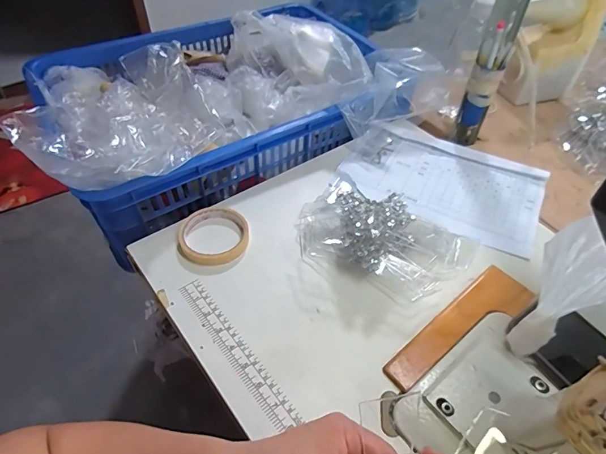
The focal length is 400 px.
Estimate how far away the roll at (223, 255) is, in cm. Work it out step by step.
Opposite edges: (177, 236), (249, 236)
Actual size ~ 9.5 cm
Size in the image = 249 - 177 = 72 px
Distance = focal length * actual size / size in the image = 400 * 9.5 / 72 = 52.8 cm
